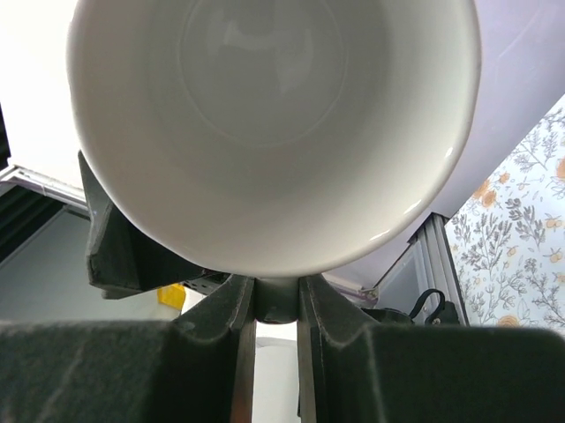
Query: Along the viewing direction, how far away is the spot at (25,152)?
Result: The spot at (25,152) is at a depth of 79.7 centimetres.
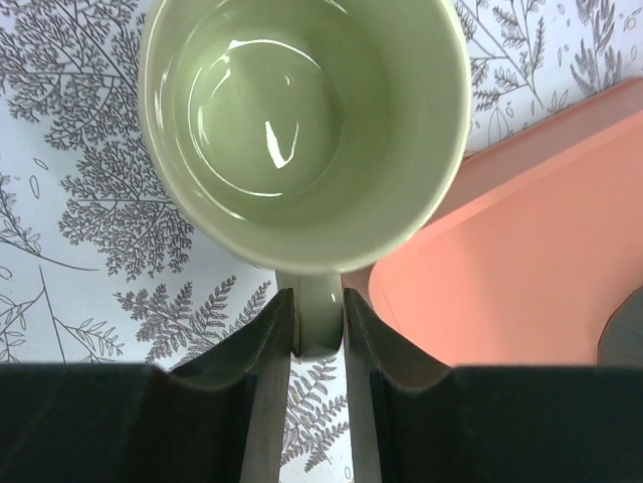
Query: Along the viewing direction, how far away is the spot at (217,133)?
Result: The spot at (217,133) is at a depth of 15.8 centimetres.
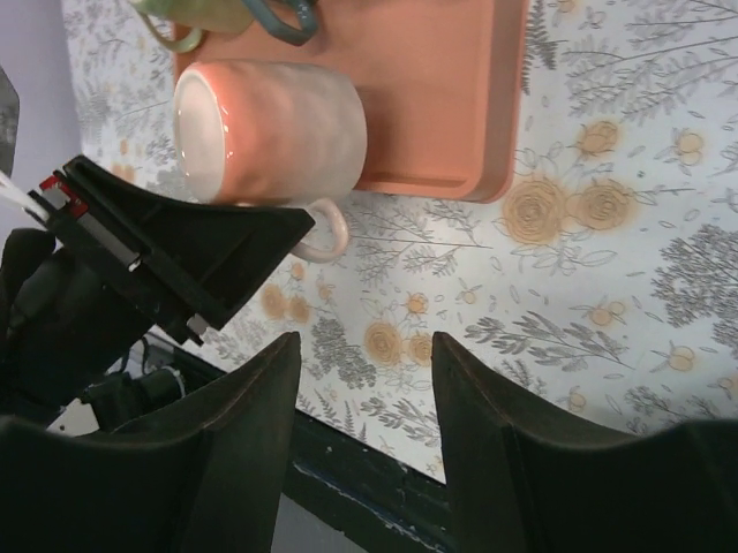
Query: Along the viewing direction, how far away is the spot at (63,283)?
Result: The spot at (63,283) is at a depth of 19.9 centimetres.
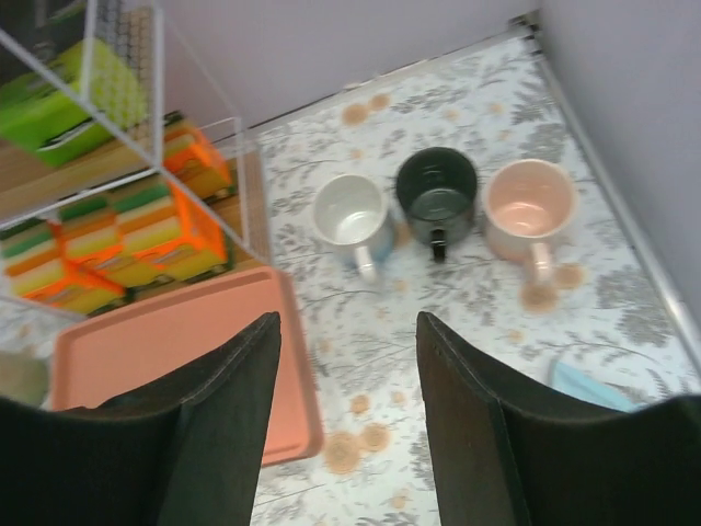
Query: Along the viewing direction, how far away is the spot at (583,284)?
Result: The spot at (583,284) is at a depth of 47.1 centimetres.
